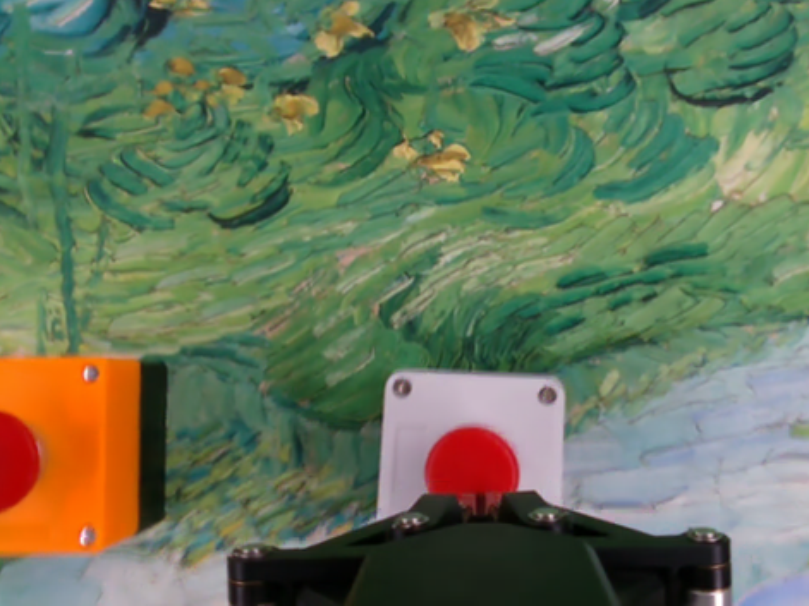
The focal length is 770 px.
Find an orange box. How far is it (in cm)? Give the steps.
Pixel: (74, 402)
Edge pixels: (36, 357), (36, 553)
Size in the image = 553 - 357 = 196 px
Actual size: about 7.7 cm
Depth = focal length * actual size / size in the image = 770 * 7.7 / 196 = 30.2 cm
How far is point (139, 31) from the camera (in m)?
0.388
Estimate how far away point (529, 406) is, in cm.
30.7
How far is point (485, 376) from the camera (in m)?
0.309
